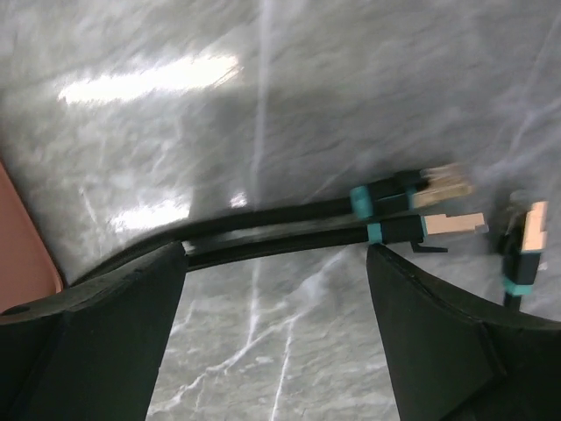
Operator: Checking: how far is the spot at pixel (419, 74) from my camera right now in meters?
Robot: 0.120
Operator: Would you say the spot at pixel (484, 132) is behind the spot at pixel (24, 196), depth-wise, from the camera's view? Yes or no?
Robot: no
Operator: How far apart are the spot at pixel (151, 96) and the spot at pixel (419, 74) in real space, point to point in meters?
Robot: 0.098
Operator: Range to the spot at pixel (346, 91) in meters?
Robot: 0.124
